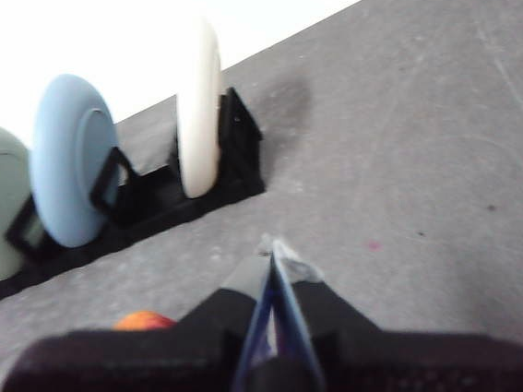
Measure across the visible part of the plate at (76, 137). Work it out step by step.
Actual size ≈ 17.8 cm
Opposite edges: (59, 243), (83, 79)
Size in pixels = sqrt((83 - 59)^2 + (243 - 79)^2) = 166 px
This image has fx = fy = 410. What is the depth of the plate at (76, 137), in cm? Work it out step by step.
Distance from the camera = focal length * actual size / size in pixels = 410 * 17.8 / 166 = 44.0 cm
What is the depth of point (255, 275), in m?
0.102
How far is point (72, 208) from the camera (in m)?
0.423
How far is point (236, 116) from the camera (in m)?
0.470
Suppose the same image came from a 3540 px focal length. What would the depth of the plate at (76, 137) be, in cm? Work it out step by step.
Distance from the camera = focal length * actual size / size in pixels = 3540 * 17.8 / 166 = 379.6 cm
